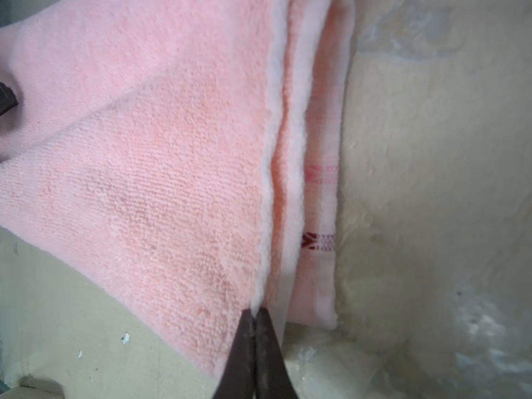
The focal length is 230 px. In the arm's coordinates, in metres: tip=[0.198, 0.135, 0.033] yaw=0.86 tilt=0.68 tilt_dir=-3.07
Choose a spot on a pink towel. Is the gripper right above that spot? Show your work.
Pink towel: at (170, 132)
Going straight down, the gripper lands at: (273, 303)
Offset right in the picture ≈ -0.038 m
Offset up in the picture ≈ 0.078 m
Picture right, in the arm's axes = (cos(yaw), sin(yaw)) = (cos(0.86), sin(0.86)) = (0.652, 0.758)
Picture up, in the arm's axes = (-sin(yaw), cos(yaw)) = (-0.758, 0.652)
Move = offset right × picture right + offset up × picture up = -0.038 × (0.652, 0.758) + 0.078 × (-0.758, 0.652) = (-0.084, 0.022) m
New position = tip + move = (0.198, 0.135) + (-0.084, 0.022) = (0.114, 0.157) m
Length of the move = √((-0.084)² + 0.022²) = 0.087 m
Lined up (within 0.02 m)? 0.087 ≥ 0.02, so no
